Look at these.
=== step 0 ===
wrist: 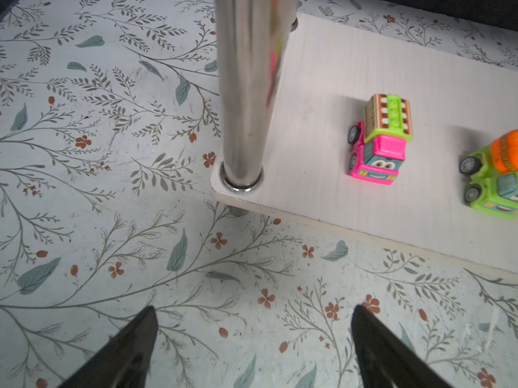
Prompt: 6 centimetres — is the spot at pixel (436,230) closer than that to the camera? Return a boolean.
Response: False

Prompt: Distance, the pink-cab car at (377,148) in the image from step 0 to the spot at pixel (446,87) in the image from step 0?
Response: 13.9 centimetres

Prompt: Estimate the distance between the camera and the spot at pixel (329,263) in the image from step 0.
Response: 20.4 centimetres

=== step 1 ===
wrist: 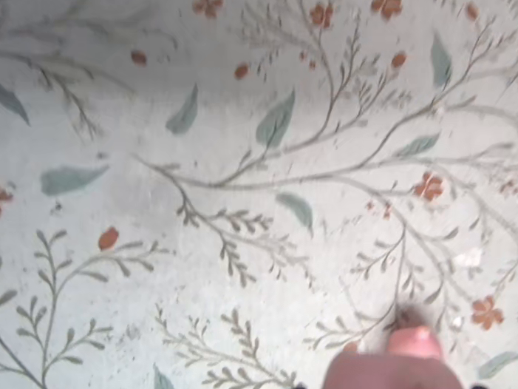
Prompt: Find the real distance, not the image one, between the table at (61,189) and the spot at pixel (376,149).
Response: 15.6 centimetres

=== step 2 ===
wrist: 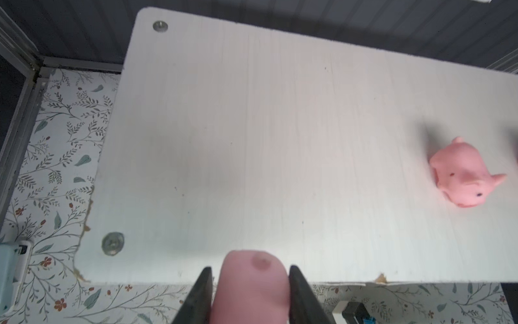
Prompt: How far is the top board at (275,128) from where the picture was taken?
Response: 17.1 centimetres

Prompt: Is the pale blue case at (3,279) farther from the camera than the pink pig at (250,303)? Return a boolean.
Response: True

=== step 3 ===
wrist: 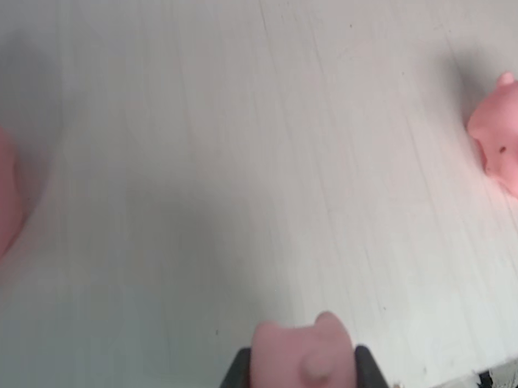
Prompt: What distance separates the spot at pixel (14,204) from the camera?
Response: 11.9 centimetres

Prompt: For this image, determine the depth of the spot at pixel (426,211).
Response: 14.3 centimetres

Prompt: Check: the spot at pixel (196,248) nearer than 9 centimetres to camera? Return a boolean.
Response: False

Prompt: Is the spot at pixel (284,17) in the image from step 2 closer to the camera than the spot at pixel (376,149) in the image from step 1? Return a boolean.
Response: False

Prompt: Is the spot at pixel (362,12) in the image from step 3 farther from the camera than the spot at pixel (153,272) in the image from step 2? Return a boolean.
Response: True

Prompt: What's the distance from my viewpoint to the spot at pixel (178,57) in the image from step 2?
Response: 17.1 centimetres

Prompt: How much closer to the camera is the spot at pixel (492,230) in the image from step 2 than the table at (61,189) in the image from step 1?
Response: 8.8 centimetres

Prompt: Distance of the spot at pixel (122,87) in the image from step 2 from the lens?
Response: 15.3 centimetres

